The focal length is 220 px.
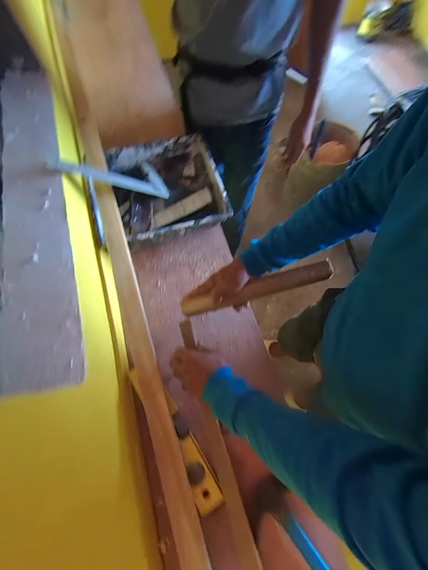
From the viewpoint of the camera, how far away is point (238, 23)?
0.416 metres

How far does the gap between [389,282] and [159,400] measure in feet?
1.318

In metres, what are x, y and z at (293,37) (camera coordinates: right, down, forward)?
(0.175, -0.547, 0.489)

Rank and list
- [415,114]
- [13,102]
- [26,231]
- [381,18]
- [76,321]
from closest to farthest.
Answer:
1. [415,114]
2. [76,321]
3. [26,231]
4. [13,102]
5. [381,18]

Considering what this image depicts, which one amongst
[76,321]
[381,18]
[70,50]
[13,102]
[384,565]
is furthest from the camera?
[381,18]

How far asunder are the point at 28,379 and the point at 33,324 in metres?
0.081

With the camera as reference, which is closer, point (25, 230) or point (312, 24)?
point (25, 230)

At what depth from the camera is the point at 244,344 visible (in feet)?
1.660

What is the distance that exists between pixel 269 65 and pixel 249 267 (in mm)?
476

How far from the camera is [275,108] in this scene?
602mm

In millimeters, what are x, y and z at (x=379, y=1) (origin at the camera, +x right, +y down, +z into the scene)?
(1134, -1945, 1523)

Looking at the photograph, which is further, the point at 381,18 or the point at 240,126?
the point at 381,18

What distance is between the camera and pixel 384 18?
162.9cm

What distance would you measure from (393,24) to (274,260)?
8.617 ft

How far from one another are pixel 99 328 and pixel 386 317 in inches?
20.59

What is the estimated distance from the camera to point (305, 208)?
38.1 cm

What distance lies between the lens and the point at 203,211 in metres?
0.561

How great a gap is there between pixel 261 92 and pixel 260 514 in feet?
2.955

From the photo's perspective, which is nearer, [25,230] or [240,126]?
[25,230]

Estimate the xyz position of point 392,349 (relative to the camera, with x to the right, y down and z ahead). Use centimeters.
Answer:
(19.1, 7.0, 23.9)

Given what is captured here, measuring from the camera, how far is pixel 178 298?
1.779 ft

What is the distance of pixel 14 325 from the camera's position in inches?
13.61

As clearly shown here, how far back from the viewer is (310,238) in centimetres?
38.3
